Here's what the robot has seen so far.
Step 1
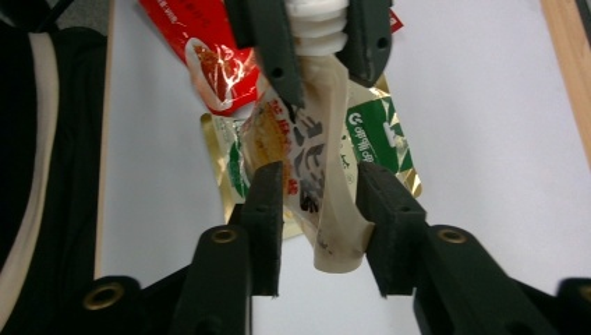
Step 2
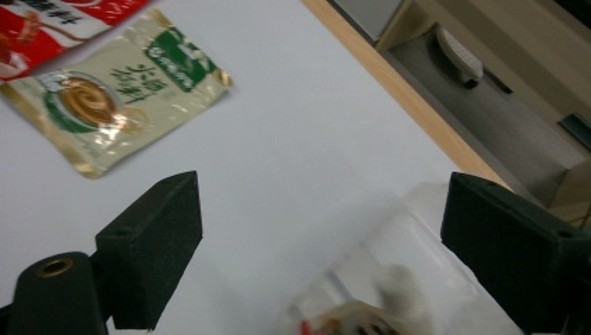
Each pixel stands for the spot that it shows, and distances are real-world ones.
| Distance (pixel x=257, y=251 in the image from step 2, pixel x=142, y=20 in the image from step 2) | 11.3 in. |
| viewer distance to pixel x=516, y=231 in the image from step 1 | 11.8 in. |
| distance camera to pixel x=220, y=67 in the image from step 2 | 14.6 in. |
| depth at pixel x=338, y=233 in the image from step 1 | 3.6 in. |
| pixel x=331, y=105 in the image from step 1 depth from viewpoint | 3.3 in. |
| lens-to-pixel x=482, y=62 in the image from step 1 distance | 13.6 in. |
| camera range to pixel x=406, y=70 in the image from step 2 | 63.2 in. |
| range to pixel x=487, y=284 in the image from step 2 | 3.0 in. |
